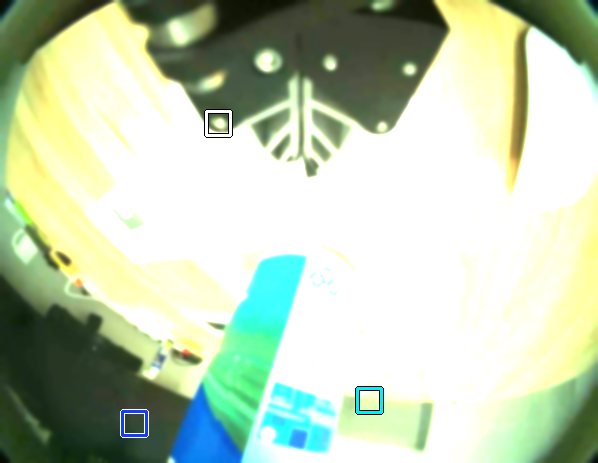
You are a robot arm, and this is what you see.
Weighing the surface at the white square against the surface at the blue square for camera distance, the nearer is the surface at the white square.
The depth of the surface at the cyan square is 34 inches.
